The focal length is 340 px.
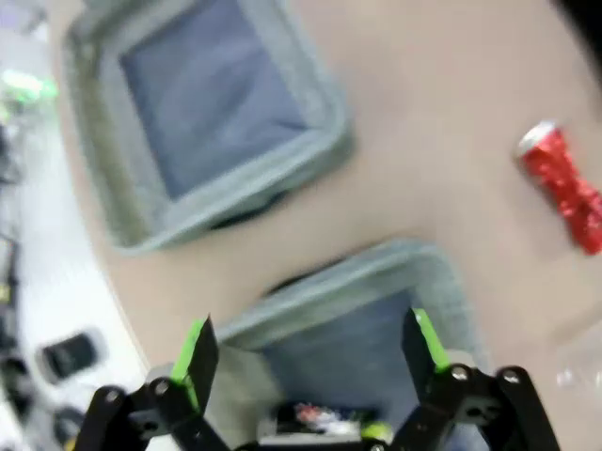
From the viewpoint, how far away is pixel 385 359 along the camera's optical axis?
294 mm

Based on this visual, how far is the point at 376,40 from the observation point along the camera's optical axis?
286 millimetres

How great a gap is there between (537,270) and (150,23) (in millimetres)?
491

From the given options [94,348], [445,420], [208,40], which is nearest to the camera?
[445,420]

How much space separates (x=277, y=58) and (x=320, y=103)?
0.067 meters

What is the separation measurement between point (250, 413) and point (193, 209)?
0.208 meters

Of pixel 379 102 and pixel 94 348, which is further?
pixel 94 348

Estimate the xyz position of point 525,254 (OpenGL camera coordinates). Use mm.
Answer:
(208, -18, -271)

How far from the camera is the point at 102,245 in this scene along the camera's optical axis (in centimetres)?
35.4

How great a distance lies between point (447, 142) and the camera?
0.919 ft

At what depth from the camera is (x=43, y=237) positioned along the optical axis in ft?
1.811

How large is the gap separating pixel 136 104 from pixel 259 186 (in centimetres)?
21.3

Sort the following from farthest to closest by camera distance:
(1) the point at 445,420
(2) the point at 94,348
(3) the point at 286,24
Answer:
(2) the point at 94,348 → (3) the point at 286,24 → (1) the point at 445,420

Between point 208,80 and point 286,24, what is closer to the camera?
point 286,24

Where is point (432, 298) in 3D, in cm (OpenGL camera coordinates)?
(10.5, -5.1, -25.8)

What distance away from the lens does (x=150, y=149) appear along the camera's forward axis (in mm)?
330

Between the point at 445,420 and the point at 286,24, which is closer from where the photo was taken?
the point at 445,420

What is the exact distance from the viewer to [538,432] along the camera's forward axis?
0.062 metres

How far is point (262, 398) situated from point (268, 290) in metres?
0.111

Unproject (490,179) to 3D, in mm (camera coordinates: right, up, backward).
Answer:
(171, 49, -274)

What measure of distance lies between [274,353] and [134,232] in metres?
0.174

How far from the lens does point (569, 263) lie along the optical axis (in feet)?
0.857

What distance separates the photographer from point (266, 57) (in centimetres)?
30.0
